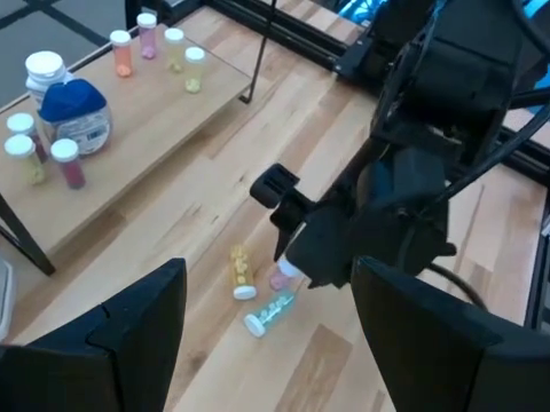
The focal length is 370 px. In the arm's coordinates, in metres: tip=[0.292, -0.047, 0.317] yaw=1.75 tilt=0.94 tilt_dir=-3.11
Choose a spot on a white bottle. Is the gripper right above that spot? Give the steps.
White bottle: at (49, 73)
Spot straight below the gripper: (184, 397)
Gap right in the picture: about -0.184 m
Gap up in the picture: about 0.310 m
Picture right, in the arm's axes = (cos(yaw), sin(yaw)) = (cos(1.75), sin(1.75)) = (-0.178, 0.984)
Picture up, in the arm's axes = (-sin(yaw), cos(yaw)) = (-0.984, -0.178)
Move = gap right * picture right + gap up * picture up = -0.184 * (-0.178, 0.984) + 0.310 * (-0.984, -0.178) = (-0.272, -0.236) m
New position = tip + move = (0.292, -0.047) + (-0.272, -0.236) = (0.020, -0.283) m
Distance to move = sqrt((-0.272)^2 + (-0.236)^2) = 0.360 m
Lined up (within 0.02 m)? 0.360 >= 0.02, so no
